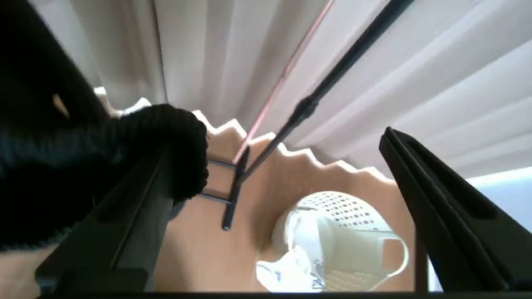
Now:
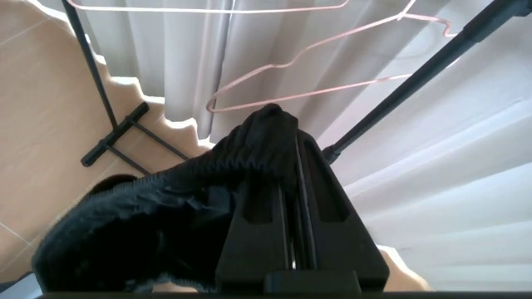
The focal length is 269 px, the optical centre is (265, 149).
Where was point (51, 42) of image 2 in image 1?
out of view
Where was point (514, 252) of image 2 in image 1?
[474, 141]
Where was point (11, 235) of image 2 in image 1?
out of view
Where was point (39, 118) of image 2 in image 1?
out of view
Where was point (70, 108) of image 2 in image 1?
out of view
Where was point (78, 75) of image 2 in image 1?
out of view
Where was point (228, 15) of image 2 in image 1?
out of view
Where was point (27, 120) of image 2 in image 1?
out of view
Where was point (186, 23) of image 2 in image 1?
out of view
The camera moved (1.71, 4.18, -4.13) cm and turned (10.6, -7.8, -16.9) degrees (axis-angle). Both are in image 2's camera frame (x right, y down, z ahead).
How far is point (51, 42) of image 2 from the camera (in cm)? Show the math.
Same point in image 1: out of view, so can't triangulate
Depth by eye ~ 133.6 cm
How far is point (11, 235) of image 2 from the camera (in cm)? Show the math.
Same point in image 1: out of view, so can't triangulate
Depth by eye ~ 94.2 cm
